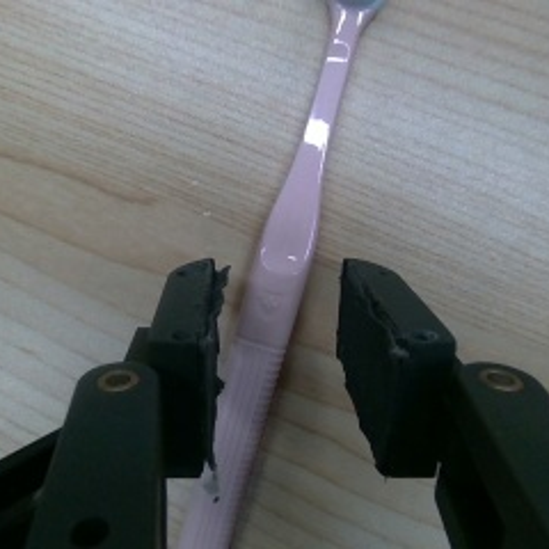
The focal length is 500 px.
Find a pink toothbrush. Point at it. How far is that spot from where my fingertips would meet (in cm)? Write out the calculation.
Where the fingertips would meet: at (278, 303), depth ≈ 11.2 cm
Pink toothbrush: at (293, 243), depth ≈ 11.5 cm
Ahead = object depth − fingertip depth = 11.5 − 11.2 = 0.3 cm
Right of the fingertips ≈ 0.4 cm
Down from the fingertips ≈ -1.4 cm
Straight-line distance = √(ahead² + right² + down²) = √(0.3² + 0.4² + (-1.4)²) = 1.5 cm
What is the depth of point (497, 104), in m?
0.108
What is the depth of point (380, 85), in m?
0.110
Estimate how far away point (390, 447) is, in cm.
7.5
